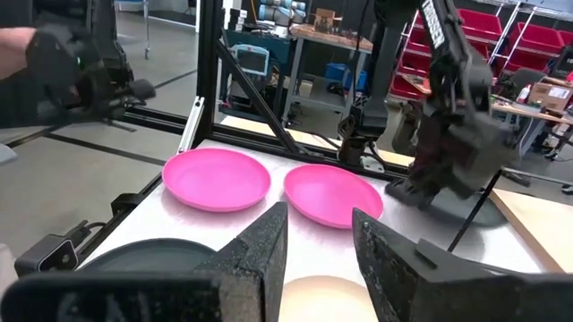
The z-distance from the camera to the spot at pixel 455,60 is 0.39 m.
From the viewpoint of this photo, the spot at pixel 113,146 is 2.05 m away.
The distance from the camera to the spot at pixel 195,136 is 0.64 m.
